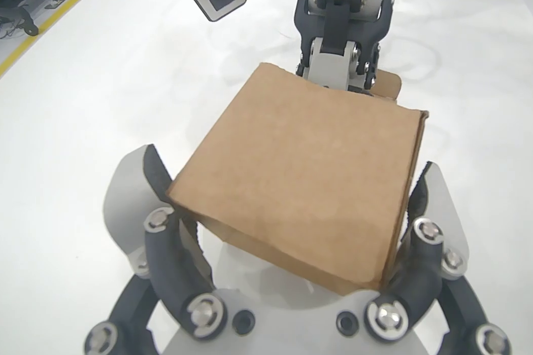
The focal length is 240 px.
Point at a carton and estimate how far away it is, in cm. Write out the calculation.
Pixel: (302, 169)
Opposite edges: (202, 141), (403, 209)
Apparent span = sqrt((403 - 202)^2 + (209 - 141)^2) = 212 px
Real span ≈ 8.4 cm
Distance = focal length * real span / apparent span = 240 * 8.4 / 212 = 9.5 cm
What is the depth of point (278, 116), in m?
0.109
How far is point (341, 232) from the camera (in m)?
0.082
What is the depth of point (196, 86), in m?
0.224
